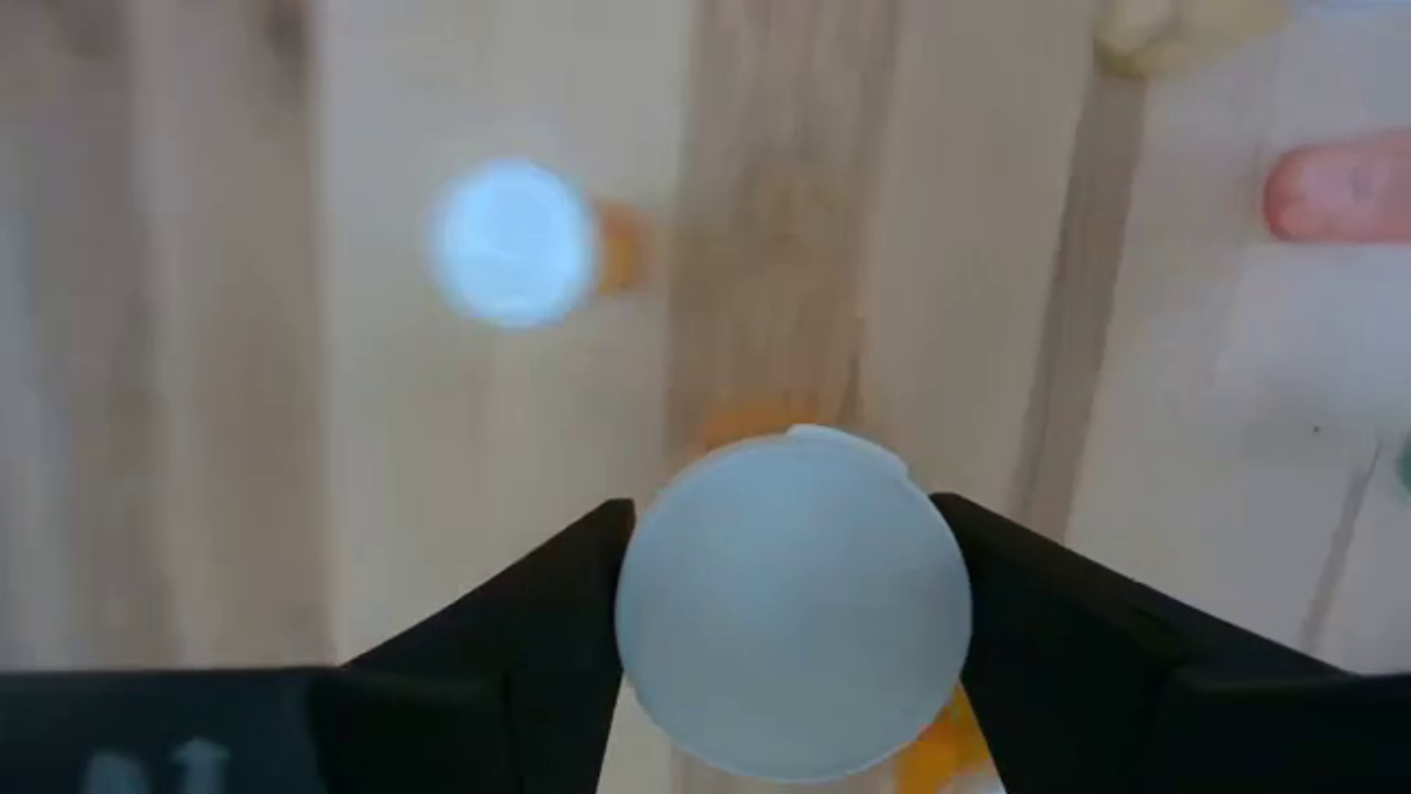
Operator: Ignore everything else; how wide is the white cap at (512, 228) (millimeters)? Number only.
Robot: 26
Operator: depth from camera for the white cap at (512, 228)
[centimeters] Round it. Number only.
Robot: 11
